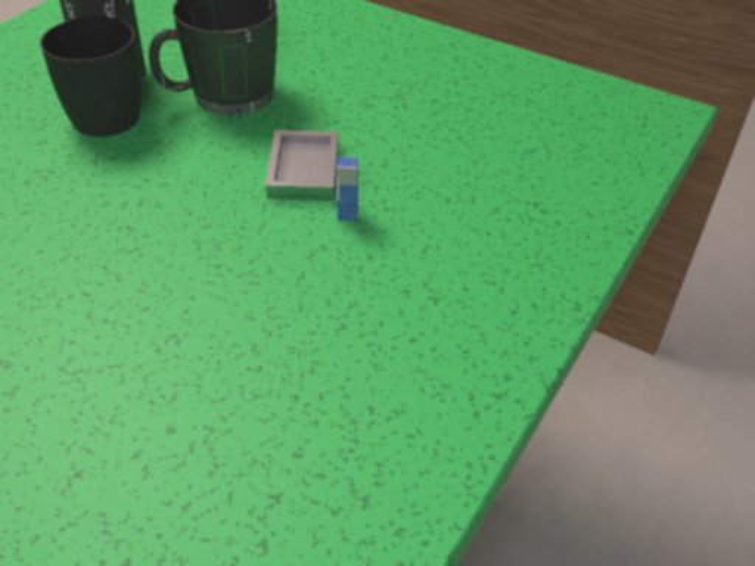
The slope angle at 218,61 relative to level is 85 deg.
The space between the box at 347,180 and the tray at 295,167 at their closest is 1.2 centimeters.
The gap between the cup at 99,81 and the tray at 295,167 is 12.9 centimeters.
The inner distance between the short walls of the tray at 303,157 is 6.7 centimeters.
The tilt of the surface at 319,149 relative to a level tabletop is 3 deg.
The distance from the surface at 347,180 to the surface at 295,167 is 8.6 centimeters.
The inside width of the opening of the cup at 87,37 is 7.6 centimeters.
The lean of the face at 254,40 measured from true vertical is 3 deg.
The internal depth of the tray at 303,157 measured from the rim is 0.8 centimeters.
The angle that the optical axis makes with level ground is 44 deg.
